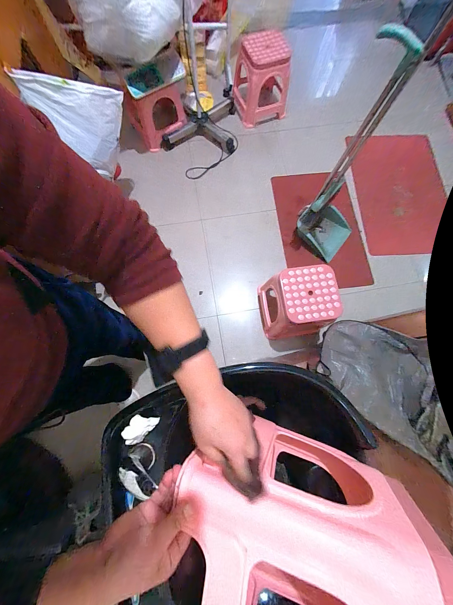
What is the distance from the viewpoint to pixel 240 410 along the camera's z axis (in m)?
0.306

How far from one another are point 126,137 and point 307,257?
1.409 m

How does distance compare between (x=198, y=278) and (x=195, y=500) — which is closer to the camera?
(x=195, y=500)

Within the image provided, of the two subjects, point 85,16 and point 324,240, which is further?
point 324,240

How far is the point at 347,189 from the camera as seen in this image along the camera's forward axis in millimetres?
1296

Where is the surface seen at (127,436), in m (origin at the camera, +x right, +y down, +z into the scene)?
(-0.180, 0.245, 0.411)

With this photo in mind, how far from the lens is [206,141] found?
60.39 inches

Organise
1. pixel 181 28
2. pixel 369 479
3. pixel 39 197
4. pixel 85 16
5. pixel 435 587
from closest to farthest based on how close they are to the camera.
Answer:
pixel 39 197 → pixel 435 587 → pixel 369 479 → pixel 85 16 → pixel 181 28

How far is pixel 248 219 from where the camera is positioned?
148.4 cm

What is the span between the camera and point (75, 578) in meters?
0.226

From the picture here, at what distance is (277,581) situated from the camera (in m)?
0.450

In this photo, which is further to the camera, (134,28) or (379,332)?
(134,28)

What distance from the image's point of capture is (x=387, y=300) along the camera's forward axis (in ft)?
4.309

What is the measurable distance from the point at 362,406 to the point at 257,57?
2001mm

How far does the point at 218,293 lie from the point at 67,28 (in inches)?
63.65

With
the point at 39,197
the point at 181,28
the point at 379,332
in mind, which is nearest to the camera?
the point at 39,197

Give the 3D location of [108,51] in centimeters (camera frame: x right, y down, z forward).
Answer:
(-54.2, -115.4, 103.7)

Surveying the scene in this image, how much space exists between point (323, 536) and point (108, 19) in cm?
162.3

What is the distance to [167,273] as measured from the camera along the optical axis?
295 mm

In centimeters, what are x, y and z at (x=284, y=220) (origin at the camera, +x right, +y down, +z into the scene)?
(37.8, -53.5, 146.4)

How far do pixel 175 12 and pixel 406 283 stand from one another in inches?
71.06

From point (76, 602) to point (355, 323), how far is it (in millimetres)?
760

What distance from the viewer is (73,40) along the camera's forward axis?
124.8 cm
